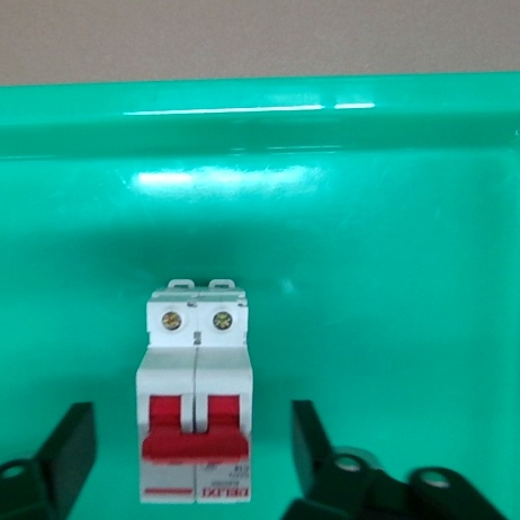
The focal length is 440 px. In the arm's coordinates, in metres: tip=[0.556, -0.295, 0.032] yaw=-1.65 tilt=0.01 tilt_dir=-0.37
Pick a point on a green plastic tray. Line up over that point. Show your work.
Green plastic tray: pixel (420, 234)
Where the gripper would land: (192, 416)
Gap right in the picture ≈ 0.100 m
Gap up in the picture ≈ 0.065 m
Picture right, in the arm's axes = (cos(yaw), sin(yaw)) = (cos(-1.65), sin(-1.65)) = (-0.079, -0.997)
Picture up, in the arm's axes = (-sin(yaw), cos(yaw)) = (0.997, -0.079)
Move = gap right × picture right + gap up × picture up = 0.100 × (-0.079, -0.997) + 0.065 × (0.997, -0.079) = (0.057, -0.105) m
Target = tip + move = (0.556, -0.295) + (0.057, -0.105) = (0.613, -0.400) m
Length of the move = √(0.057² + (-0.105)²) = 0.119 m
Lined up already (within 0.02 m)? 0.119 ≥ 0.02, so no
